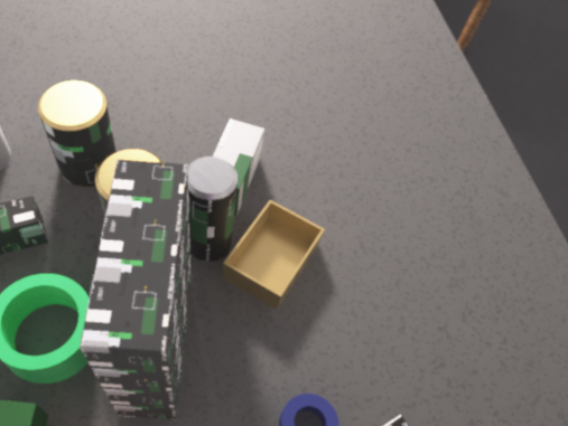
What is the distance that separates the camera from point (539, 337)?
0.633 m

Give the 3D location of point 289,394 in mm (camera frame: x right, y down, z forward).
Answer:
(6, 189, 554)

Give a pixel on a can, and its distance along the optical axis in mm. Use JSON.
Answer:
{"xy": [211, 207], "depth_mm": 530}

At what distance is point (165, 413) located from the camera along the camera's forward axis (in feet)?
1.639

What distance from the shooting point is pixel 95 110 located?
1.930 ft

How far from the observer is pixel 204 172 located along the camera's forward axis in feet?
1.741

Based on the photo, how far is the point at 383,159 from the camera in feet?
2.461

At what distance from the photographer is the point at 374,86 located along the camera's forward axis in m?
0.826

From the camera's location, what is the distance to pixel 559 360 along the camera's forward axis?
0.620m

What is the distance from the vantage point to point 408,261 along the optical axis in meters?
0.666

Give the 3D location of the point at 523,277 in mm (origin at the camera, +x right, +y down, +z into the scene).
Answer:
(284, 79, 675)
